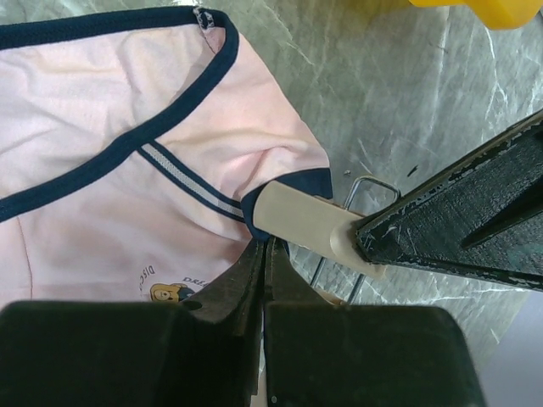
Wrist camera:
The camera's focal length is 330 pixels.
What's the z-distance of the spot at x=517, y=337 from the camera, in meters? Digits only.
0.488

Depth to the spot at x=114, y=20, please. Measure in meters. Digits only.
0.125

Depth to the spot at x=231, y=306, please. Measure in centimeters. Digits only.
7.3

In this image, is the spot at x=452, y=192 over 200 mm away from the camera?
no

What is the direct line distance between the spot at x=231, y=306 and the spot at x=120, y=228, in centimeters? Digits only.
9.7

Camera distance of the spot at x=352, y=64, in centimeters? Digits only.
19.1

